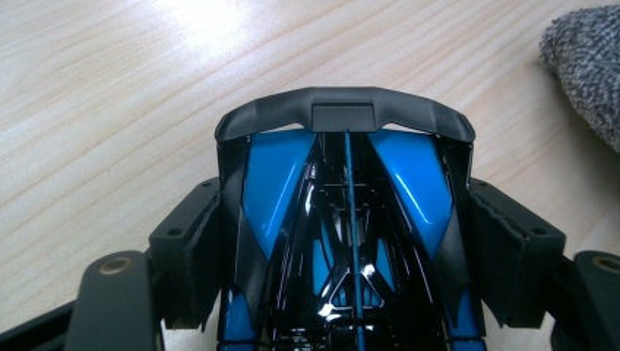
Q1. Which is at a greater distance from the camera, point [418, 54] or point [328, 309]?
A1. Point [418, 54].

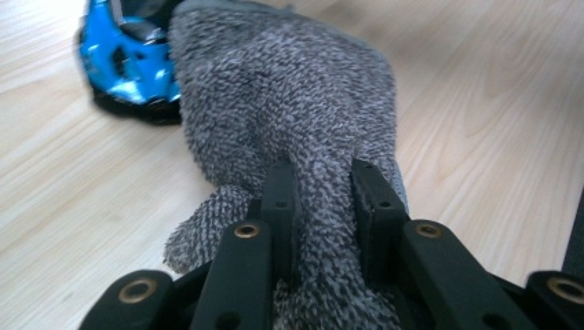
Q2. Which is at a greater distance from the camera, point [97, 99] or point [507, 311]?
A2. Point [97, 99].

